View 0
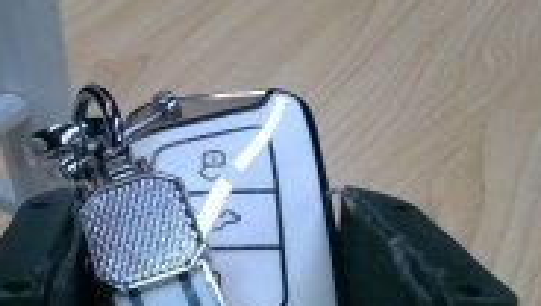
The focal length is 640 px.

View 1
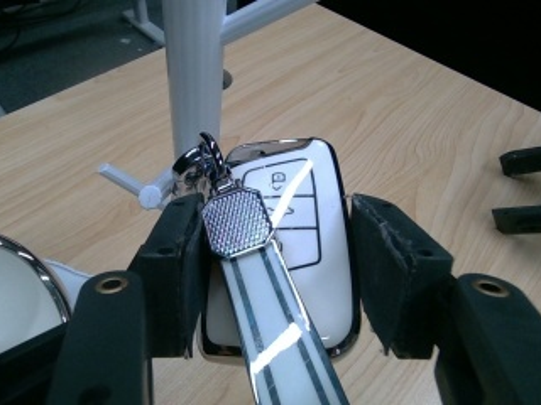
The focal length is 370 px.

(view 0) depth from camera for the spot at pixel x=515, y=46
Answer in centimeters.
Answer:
38.0
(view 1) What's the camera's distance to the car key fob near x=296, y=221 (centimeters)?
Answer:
10.2
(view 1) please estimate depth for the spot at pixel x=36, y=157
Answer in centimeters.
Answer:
31.4
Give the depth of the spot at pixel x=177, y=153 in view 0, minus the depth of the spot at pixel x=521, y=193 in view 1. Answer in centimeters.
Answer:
-24.7
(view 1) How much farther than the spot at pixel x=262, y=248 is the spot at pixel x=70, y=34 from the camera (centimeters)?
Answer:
147.0
